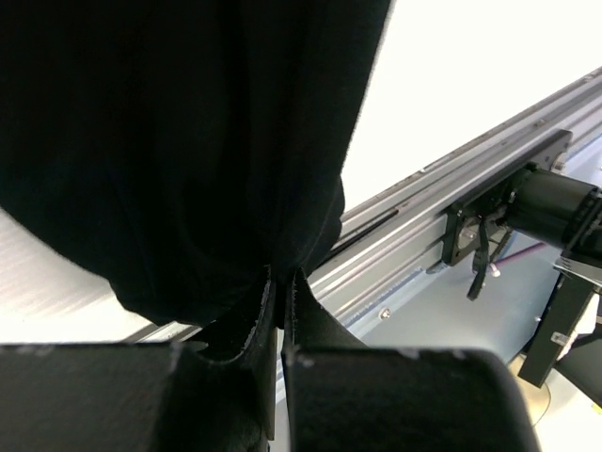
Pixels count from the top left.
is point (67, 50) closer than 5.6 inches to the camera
Yep.
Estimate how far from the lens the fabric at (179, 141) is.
5.6 inches.
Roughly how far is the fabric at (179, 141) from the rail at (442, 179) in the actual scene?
8.2 inches.
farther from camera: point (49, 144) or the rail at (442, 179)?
The rail at (442, 179).
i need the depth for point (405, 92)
8.3 inches.
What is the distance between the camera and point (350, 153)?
8.1 inches.
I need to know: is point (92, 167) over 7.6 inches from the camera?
Nope.
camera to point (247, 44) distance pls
5.4 inches.
